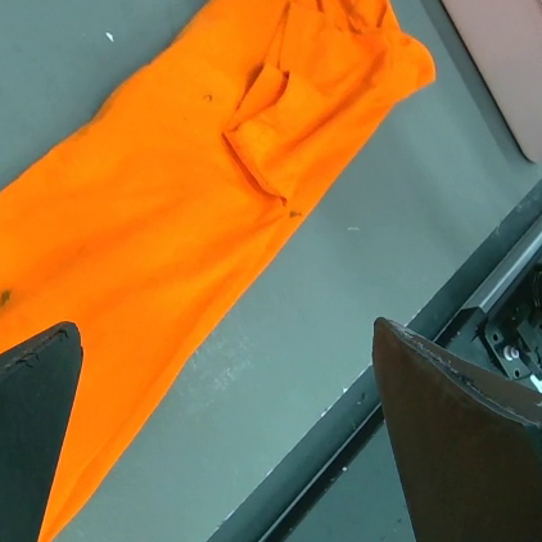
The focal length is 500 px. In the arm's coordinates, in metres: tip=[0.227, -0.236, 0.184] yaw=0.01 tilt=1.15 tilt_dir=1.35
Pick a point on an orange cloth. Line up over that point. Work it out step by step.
Orange cloth: at (132, 235)
Going straight down, the gripper lands at: (104, 356)
Gap right in the picture ≈ 0.012 m
Gap up in the picture ≈ 0.072 m
Picture right, in the arm's axes = (cos(yaw), sin(yaw)) = (cos(0.01), sin(0.01)) = (1.000, 0.010)
Picture up, in the arm's axes = (-sin(yaw), cos(yaw)) = (-0.010, 1.000)
Move = gap right × picture right + gap up × picture up = 0.012 × (1.000, 0.010) + 0.072 × (-0.010, 1.000) = (0.011, 0.072) m
New position = tip + move = (0.227, -0.236) + (0.011, 0.072) = (0.238, -0.164) m
Length of the move = √(0.011² + 0.072²) = 0.073 m
Already lined up (within 0.02 m)? 0.073 ≥ 0.02, so no
